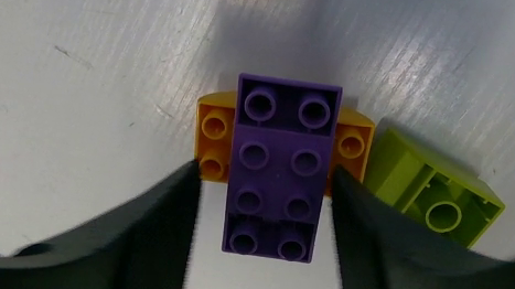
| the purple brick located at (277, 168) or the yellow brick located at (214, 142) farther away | the yellow brick |
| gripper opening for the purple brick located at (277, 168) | 3.1 cm |
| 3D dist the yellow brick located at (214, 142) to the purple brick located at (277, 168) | 3.2 cm |
